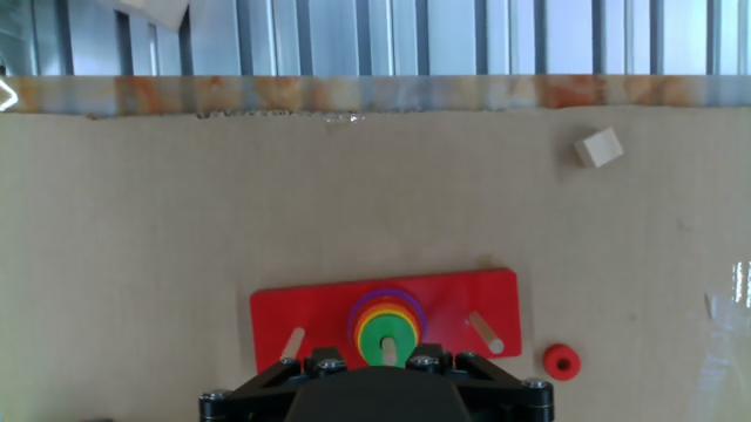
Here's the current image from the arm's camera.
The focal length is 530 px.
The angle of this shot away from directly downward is 3 deg.
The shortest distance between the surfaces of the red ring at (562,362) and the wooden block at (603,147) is 0.121 m.
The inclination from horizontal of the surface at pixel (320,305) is 1 deg.
